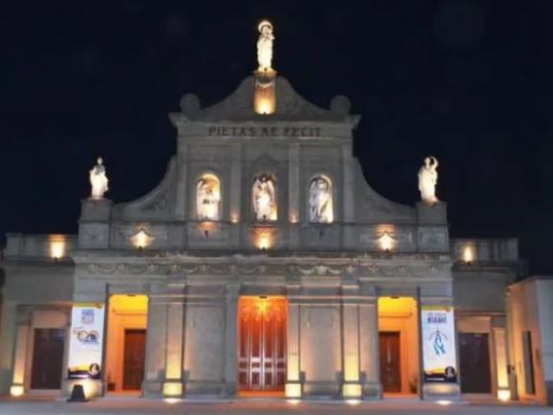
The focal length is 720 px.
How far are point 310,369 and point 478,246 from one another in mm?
10103

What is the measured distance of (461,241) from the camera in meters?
34.0

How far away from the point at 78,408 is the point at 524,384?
62.1 feet

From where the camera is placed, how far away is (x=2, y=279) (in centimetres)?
4245

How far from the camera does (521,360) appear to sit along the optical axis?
1264 inches

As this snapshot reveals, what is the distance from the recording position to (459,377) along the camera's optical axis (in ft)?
102

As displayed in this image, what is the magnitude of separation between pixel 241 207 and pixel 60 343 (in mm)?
10389

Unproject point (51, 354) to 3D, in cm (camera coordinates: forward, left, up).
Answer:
(3277, 1026, -667)

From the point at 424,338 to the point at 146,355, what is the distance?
38.7 ft

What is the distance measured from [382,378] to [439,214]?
857cm

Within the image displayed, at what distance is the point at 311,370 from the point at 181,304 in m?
6.12

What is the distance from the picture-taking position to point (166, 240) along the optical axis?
3162cm

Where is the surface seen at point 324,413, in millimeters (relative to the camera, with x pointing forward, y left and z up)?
(23636, -1567, -6703)

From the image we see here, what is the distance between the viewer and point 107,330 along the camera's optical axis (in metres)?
31.1

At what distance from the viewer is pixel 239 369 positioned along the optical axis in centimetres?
3185

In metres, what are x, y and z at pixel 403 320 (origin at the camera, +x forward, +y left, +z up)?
(34.93, -6.09, -5.40)

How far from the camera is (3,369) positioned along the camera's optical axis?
106ft

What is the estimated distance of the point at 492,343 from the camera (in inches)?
1312
